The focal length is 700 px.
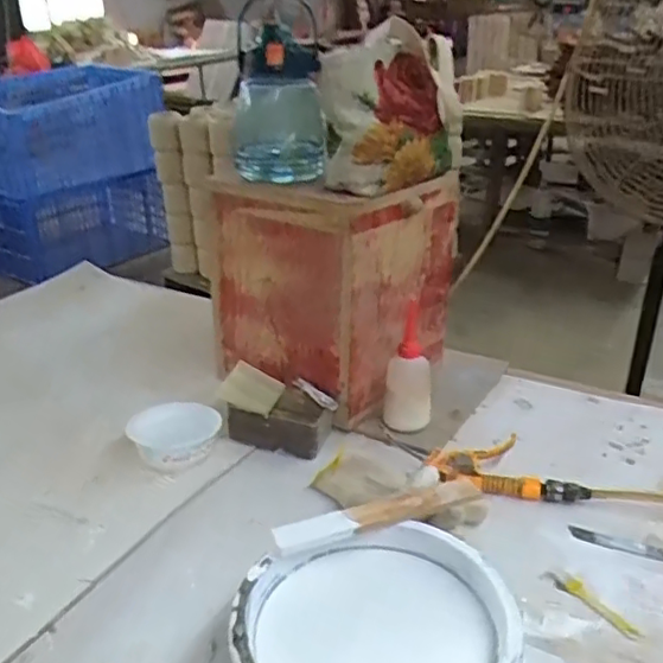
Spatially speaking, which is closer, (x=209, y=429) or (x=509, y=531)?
(x=509, y=531)

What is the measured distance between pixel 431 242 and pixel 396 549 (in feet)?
1.56

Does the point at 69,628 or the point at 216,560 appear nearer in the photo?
the point at 69,628

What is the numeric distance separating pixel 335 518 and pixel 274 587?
0.08 m

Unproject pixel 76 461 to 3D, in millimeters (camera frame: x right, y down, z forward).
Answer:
(-316, 162, 861)

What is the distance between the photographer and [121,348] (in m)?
1.14

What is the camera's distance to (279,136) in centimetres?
97.4

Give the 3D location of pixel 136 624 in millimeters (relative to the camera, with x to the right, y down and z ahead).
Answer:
(-183, 276, 653)

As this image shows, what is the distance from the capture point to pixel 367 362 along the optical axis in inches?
36.13

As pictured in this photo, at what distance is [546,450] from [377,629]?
411 millimetres

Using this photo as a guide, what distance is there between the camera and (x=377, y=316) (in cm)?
89.7

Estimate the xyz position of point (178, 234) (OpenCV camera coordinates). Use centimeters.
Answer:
(-61.9, -39.3, 283.5)

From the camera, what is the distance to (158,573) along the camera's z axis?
69.9 cm

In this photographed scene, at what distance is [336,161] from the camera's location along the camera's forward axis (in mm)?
869

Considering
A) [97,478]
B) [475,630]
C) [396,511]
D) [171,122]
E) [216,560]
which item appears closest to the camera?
[475,630]

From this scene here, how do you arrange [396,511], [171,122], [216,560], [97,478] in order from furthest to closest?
[171,122] > [97,478] > [216,560] > [396,511]

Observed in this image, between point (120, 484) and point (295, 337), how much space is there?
0.945 feet

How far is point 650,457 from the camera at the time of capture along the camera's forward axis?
888 mm

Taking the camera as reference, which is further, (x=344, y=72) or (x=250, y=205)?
(x=250, y=205)

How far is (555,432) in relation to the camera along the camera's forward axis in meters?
0.94

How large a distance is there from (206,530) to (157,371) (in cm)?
39.7

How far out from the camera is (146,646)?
2.074 feet

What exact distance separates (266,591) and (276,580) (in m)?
0.02
